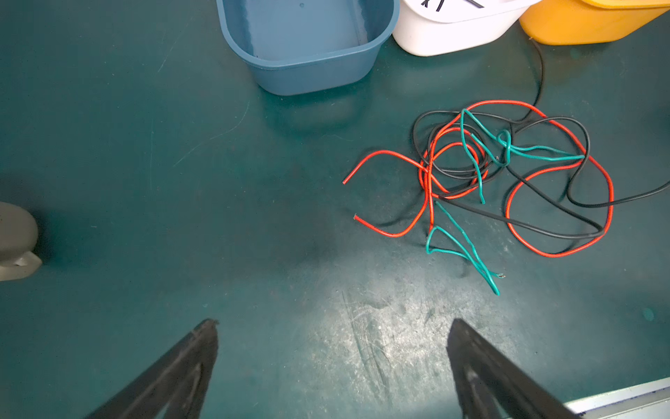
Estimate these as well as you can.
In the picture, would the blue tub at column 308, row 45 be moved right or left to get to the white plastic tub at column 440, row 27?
right
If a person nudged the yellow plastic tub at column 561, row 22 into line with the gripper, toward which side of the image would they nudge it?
left
